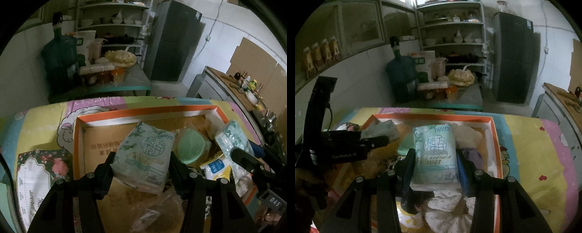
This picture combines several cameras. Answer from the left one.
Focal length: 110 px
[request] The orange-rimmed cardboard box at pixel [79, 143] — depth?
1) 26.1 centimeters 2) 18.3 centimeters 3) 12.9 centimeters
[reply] 3
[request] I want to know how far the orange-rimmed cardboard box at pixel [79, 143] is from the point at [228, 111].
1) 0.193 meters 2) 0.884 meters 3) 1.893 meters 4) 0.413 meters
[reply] 4
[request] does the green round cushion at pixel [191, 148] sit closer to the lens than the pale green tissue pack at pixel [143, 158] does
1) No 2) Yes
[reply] 1
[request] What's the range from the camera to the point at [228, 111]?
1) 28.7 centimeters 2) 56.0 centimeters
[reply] 1
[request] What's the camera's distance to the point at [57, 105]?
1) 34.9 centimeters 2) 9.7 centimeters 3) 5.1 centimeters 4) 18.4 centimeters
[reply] 4
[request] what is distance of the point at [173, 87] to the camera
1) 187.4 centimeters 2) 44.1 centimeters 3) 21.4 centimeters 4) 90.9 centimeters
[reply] 1
